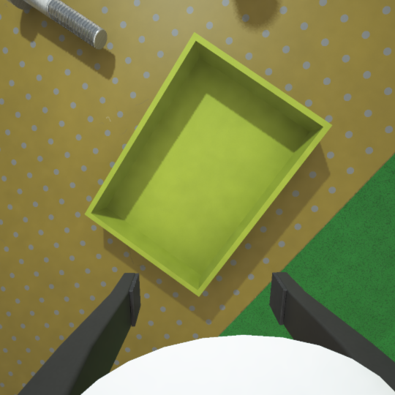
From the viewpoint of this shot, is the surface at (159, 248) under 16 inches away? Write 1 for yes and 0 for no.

1

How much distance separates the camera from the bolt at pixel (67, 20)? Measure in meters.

0.230 meters

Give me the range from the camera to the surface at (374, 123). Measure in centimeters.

24.0 centimeters

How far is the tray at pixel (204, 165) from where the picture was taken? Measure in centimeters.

26.0 centimeters

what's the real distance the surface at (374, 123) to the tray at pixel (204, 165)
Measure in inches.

6.7 inches

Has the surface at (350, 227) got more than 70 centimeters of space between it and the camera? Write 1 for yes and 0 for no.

1

